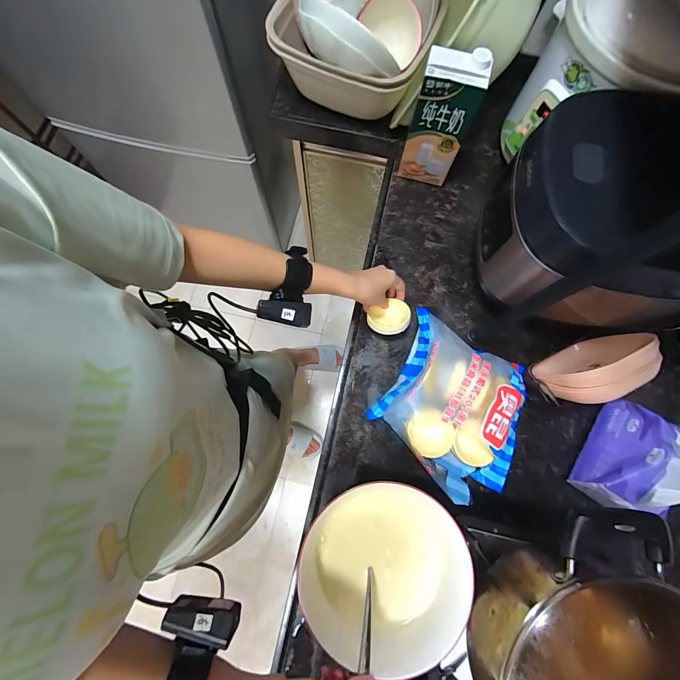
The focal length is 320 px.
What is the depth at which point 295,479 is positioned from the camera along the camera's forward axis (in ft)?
3.942

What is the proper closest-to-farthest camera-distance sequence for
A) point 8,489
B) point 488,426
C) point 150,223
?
point 8,489 → point 150,223 → point 488,426

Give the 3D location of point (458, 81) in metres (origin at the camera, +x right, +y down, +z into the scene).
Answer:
(0.163, -0.358, 0.442)

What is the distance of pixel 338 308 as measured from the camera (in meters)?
1.291

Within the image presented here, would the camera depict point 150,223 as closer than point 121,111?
Yes

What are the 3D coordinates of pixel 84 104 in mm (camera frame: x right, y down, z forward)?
(-581, -536, 727)

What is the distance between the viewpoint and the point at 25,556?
148 mm

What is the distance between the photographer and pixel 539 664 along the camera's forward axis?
0.272 metres

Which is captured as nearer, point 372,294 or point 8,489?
point 8,489

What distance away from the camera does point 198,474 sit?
27.1cm

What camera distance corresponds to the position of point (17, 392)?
5.68 inches

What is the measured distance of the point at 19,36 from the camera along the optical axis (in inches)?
24.04

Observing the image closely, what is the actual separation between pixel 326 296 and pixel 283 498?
79.6 cm

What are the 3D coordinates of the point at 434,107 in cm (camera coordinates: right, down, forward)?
(14.1, -34.8, 47.8)

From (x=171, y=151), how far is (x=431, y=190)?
0.647 m

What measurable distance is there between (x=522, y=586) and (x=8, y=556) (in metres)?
0.420

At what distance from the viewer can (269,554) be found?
1.213 m

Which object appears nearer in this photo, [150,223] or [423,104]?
[150,223]

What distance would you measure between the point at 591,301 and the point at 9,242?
0.606m

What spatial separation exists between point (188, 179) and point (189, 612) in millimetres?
920

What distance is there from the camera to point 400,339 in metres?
0.551

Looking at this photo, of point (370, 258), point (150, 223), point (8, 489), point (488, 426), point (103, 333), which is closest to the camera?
point (8, 489)

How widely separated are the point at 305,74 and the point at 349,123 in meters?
0.110
